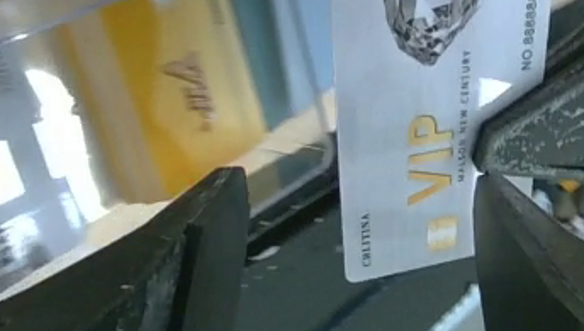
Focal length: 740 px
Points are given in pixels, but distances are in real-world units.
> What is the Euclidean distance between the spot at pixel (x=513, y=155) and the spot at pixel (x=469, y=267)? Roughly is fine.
0.32 m
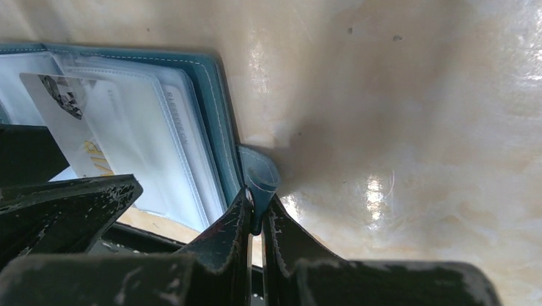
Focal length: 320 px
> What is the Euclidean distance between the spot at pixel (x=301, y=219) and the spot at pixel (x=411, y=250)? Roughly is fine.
0.05 m
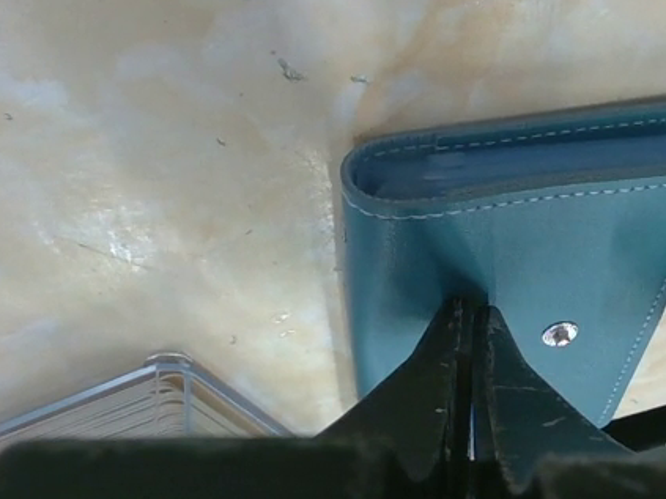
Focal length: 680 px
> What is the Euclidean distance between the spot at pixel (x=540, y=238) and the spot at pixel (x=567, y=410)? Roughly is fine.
0.05 m
